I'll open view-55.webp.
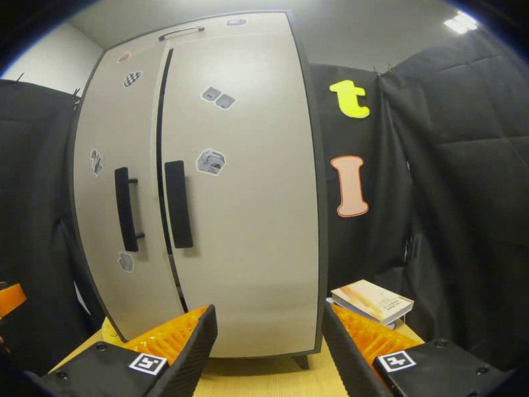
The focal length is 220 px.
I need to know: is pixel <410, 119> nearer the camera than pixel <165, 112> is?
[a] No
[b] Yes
[a]
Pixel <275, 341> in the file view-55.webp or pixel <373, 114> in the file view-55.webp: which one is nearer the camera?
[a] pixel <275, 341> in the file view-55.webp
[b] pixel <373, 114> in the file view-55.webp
[a]
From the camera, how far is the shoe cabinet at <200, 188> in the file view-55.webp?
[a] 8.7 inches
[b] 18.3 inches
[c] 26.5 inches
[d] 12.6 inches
[d]
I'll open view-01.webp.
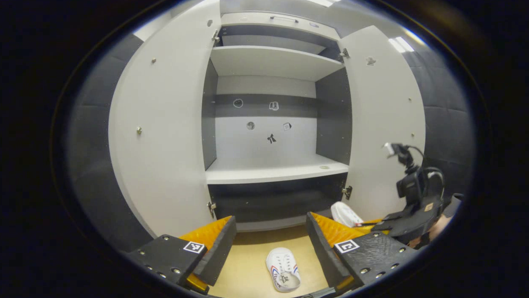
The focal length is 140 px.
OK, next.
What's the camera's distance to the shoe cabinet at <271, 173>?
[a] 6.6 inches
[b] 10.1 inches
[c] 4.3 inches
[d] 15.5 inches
[d]
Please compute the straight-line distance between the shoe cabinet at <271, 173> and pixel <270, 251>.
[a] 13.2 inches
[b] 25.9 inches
[a]
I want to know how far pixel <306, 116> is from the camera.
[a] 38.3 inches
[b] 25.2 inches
[b]
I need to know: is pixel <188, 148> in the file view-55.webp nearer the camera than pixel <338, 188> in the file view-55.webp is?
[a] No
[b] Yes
[b]
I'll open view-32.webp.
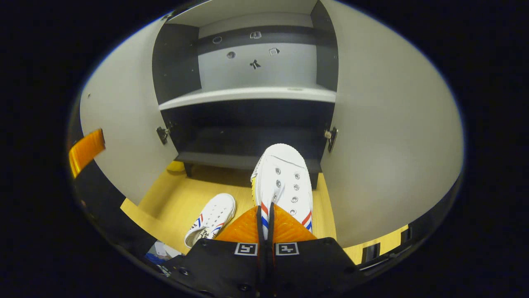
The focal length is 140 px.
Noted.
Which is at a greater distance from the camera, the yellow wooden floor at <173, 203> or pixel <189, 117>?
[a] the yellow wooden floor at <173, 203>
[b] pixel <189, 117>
[b]
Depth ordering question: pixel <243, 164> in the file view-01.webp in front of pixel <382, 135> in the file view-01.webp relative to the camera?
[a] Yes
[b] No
[b]
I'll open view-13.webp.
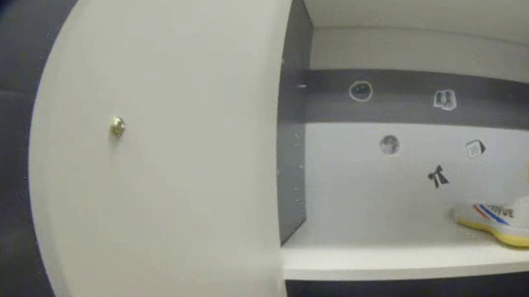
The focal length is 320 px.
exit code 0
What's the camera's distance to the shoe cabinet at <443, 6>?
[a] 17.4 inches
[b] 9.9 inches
[a]
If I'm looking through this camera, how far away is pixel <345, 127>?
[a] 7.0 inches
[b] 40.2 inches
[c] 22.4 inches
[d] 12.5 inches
[c]
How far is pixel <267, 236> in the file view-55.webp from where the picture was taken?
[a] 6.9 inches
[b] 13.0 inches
[b]
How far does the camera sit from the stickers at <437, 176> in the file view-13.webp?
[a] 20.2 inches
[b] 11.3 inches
[a]
